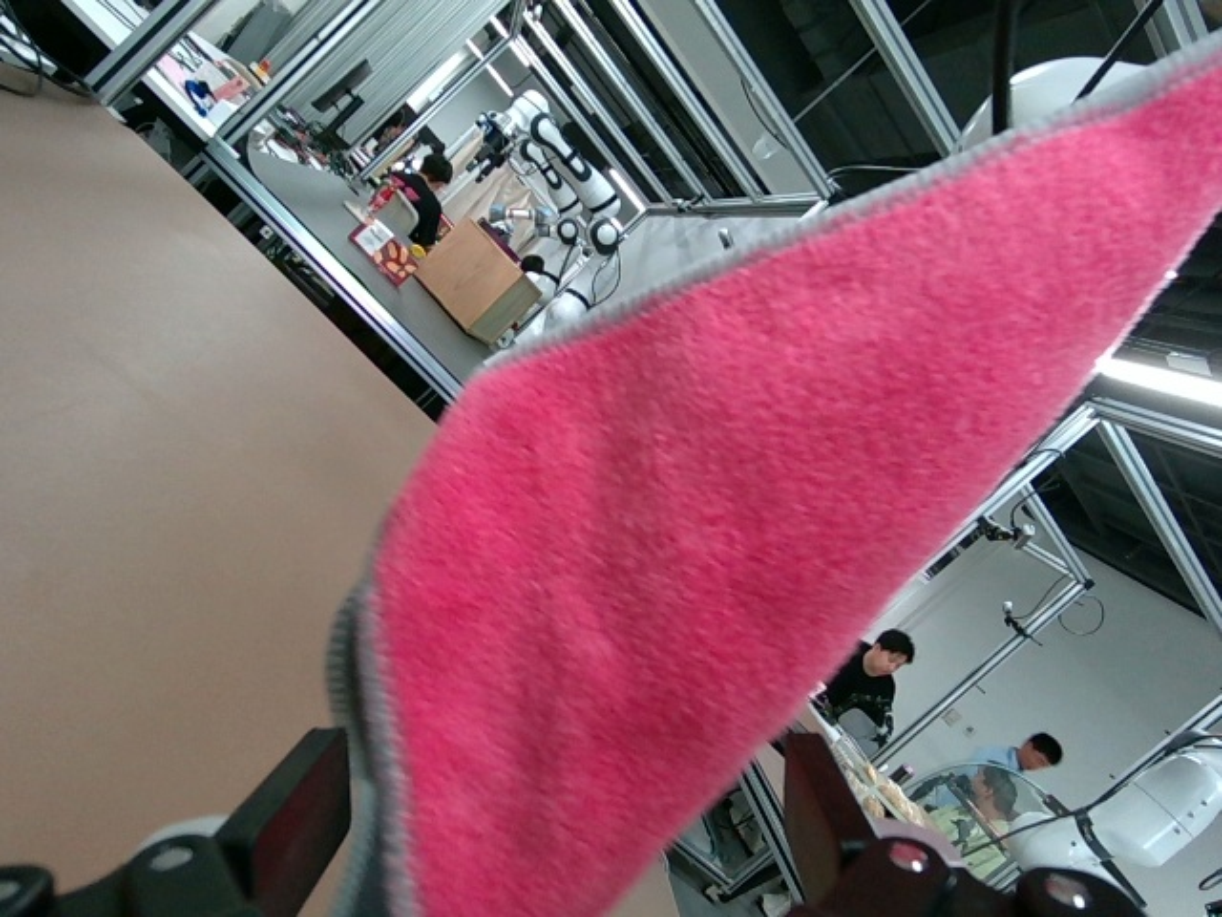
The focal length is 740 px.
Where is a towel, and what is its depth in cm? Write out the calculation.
Location: (659, 516)
Edges: (615, 309), (913, 572)
Apparent size = sqrt((913 - 615)^2 + (572 - 309)^2) = 397 px
True size: about 7.5 cm
Distance from the camera = focal length * true size / apparent size = 740 * 7.5 / 397 = 14.0 cm
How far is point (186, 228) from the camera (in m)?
1.12
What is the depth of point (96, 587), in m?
0.46
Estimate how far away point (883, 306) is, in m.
0.13
